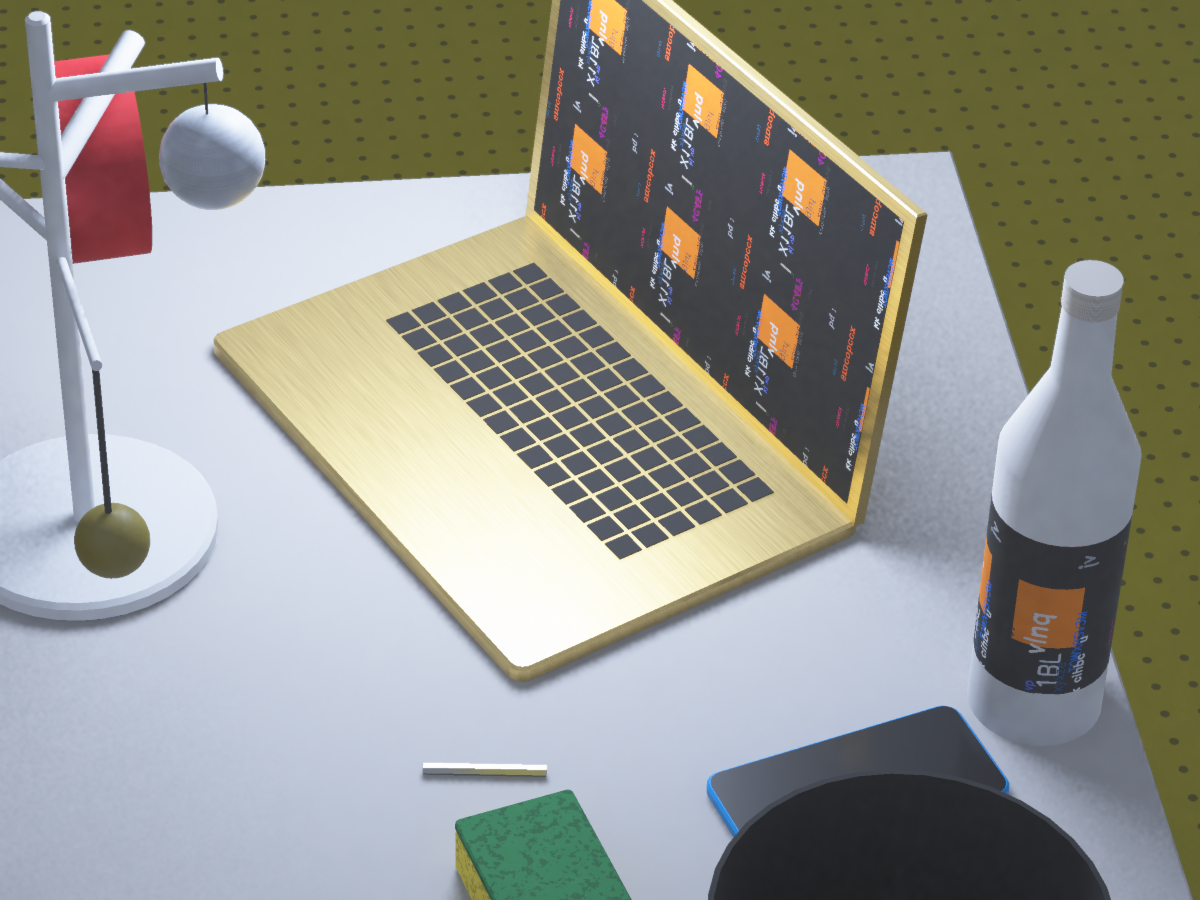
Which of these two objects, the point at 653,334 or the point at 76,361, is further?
the point at 653,334

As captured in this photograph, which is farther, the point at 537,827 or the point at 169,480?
the point at 169,480

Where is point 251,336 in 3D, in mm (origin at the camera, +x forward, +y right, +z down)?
(2242, -218, -71)

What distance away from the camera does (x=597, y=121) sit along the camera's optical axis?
224.1cm

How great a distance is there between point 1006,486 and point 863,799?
193 millimetres

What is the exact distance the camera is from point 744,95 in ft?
6.888

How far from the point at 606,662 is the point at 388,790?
0.158 meters

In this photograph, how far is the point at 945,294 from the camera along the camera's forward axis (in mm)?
2310

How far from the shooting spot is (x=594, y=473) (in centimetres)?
214.9

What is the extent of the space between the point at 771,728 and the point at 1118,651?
1.471 metres

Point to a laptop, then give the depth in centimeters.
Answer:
[615,352], 223.7 centimeters

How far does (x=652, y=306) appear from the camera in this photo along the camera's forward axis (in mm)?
2244

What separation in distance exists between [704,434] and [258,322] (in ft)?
0.971

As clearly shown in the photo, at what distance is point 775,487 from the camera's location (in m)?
2.145

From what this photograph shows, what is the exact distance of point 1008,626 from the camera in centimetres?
195.6

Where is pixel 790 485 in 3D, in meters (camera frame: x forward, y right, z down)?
(2.147, 0.114, 0.021)

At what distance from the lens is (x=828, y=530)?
2.117m

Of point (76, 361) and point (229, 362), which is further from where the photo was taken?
point (229, 362)
